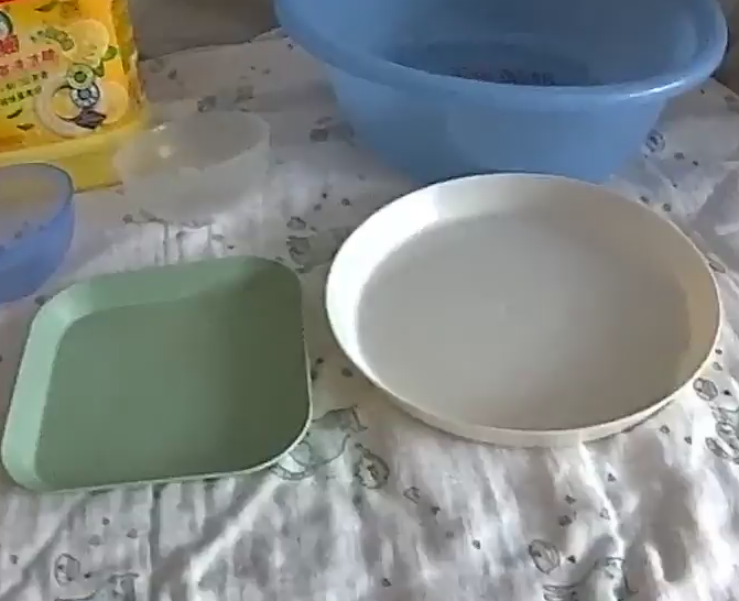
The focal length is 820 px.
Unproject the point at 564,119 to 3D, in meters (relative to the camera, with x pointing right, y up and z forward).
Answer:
(0.100, 0.096, 0.412)

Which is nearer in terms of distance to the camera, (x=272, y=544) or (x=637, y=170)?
(x=272, y=544)

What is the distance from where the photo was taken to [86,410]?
0.365 meters

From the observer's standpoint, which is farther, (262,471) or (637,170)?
(637,170)

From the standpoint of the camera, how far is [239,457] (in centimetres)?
33.9

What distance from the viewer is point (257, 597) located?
0.936 ft

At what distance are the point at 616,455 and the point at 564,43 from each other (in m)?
0.364

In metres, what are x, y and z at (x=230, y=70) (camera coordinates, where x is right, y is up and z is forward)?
(-0.100, 0.170, 0.579)

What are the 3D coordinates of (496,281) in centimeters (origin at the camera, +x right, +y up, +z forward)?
(6.5, 1.1, 41.6)

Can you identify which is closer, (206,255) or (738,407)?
(738,407)

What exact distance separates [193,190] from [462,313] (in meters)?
0.161

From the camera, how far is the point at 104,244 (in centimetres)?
45.4

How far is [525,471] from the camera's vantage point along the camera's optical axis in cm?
32.4

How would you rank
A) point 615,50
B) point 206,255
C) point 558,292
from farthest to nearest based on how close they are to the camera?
point 615,50 > point 206,255 > point 558,292

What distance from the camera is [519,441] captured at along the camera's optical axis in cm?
32.8

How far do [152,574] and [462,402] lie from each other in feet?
0.494

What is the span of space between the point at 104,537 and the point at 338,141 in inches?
11.95

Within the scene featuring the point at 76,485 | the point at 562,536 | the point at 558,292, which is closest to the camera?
the point at 562,536

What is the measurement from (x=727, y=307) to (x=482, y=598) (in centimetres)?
20.8

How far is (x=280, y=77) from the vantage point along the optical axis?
22.47 inches

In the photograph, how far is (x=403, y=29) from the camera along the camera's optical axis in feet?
1.925

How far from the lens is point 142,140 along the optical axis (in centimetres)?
48.2

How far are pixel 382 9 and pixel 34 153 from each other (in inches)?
10.31
